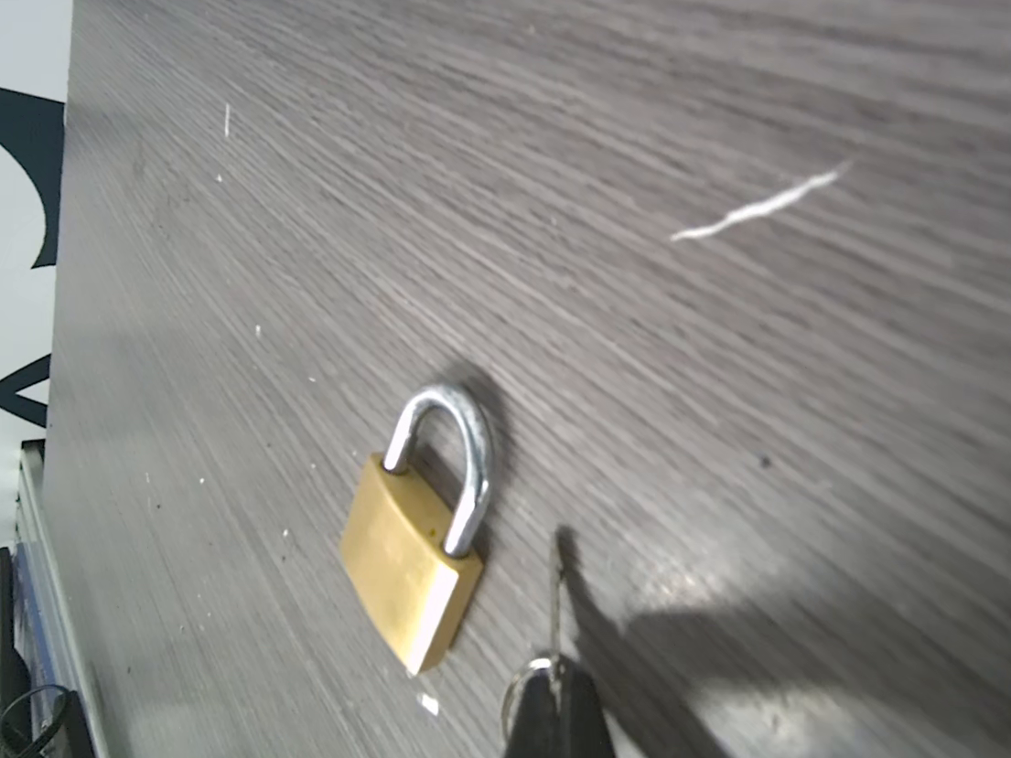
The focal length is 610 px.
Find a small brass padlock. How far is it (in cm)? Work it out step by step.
Location: (412, 567)
Endpoints: (386, 641), (461, 388)
Apparent size = √((461 - 386)² + (641 - 388)²) = 264 px
Real size ≈ 5.2 cm
Depth = focal length × real size / apparent size = 610 × 5.2 / 264 = 12.0 cm
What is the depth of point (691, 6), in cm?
8.8
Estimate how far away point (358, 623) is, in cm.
15.3
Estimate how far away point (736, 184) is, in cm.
8.4
